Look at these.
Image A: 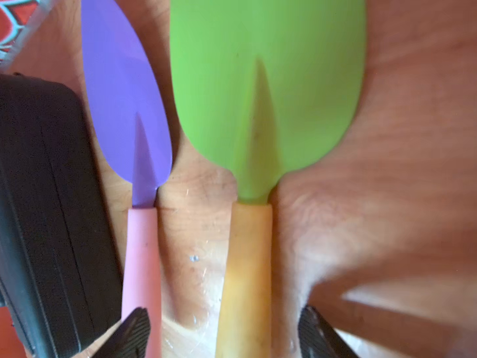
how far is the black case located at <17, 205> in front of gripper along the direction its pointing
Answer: 5.9 centimetres.
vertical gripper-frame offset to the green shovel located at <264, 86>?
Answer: Up 8.4 centimetres.
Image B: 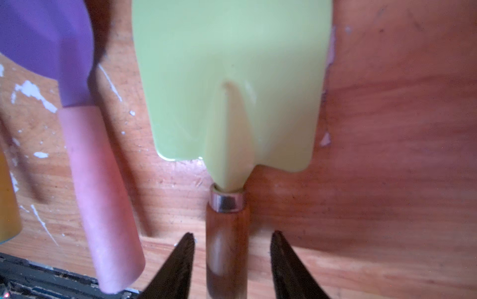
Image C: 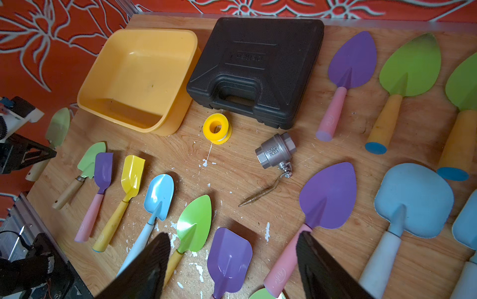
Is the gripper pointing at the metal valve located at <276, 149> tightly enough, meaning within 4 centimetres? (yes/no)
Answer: No.
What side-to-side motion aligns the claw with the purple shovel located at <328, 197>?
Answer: Right 15.2 centimetres.
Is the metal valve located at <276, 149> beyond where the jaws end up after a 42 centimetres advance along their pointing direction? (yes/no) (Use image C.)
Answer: No.
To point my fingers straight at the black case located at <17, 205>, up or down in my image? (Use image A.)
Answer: Up.
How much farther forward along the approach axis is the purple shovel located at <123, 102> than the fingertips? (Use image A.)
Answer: 7.8 centimetres.
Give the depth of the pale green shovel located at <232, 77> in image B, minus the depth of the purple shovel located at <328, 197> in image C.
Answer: -19.8 centimetres.
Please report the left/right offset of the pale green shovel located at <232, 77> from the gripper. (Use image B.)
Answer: Left 0.1 centimetres.
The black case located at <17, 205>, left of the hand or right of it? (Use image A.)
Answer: Left.
